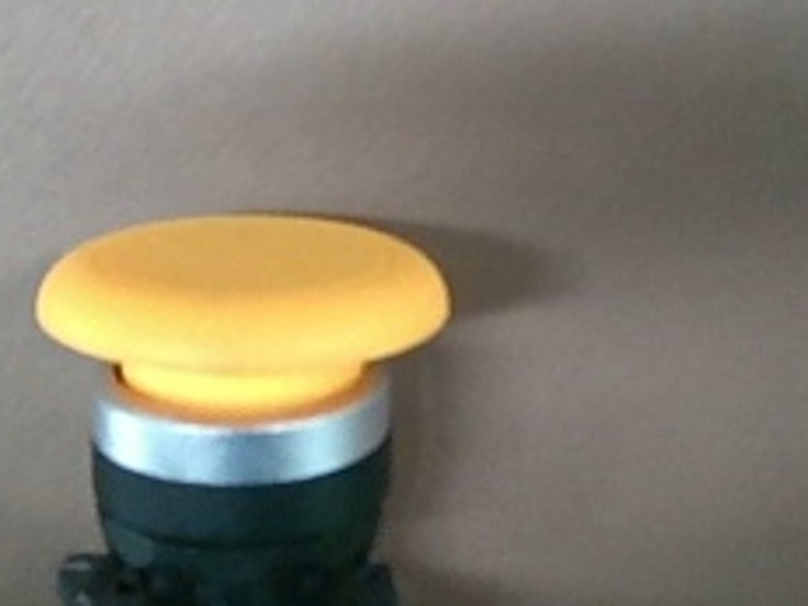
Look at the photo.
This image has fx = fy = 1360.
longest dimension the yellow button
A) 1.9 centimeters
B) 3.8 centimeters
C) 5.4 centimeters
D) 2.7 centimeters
B
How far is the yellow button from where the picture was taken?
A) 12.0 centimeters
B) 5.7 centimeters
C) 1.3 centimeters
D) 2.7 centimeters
A
